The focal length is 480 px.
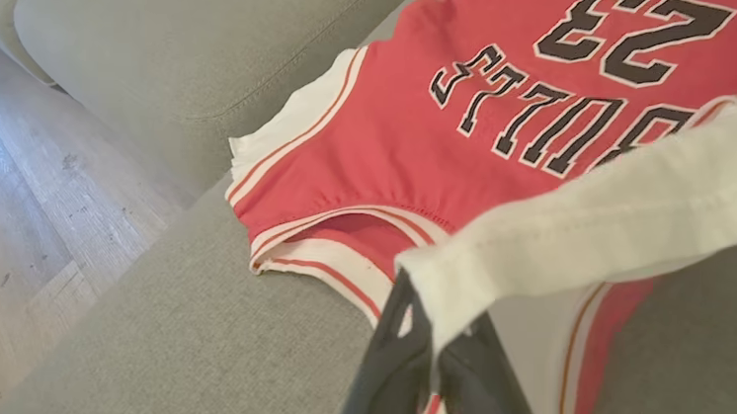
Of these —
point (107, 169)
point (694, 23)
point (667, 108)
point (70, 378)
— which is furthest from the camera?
point (107, 169)

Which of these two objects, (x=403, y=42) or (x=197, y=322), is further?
(x=403, y=42)

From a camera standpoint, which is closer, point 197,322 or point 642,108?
point 642,108

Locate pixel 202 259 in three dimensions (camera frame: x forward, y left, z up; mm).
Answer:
(327, 106, -34)

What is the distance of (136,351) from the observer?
11.70 inches

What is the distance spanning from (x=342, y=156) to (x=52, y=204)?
4.039 feet

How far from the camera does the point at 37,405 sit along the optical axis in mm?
318

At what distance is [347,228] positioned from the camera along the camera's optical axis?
26.7 centimetres

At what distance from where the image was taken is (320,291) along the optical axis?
0.257 metres

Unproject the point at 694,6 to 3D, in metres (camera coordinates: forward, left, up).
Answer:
(0.267, -0.192, 0.120)

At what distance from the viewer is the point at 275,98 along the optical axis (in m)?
0.537

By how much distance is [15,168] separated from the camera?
59.51 inches

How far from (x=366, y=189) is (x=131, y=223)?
945 mm

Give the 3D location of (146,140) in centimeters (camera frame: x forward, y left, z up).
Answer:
(66.5, 28.2, 8.4)

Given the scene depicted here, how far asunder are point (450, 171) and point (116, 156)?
124.6cm

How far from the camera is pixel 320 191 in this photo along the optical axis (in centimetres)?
30.2

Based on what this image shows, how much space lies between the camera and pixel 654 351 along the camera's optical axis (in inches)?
6.81

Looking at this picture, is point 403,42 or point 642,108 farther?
point 403,42

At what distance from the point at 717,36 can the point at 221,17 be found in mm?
528

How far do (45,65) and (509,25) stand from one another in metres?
1.109

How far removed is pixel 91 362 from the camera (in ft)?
1.035

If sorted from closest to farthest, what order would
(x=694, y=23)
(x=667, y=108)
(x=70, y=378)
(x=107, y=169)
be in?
1. (x=667, y=108)
2. (x=694, y=23)
3. (x=70, y=378)
4. (x=107, y=169)

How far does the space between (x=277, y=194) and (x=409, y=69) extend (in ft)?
0.391
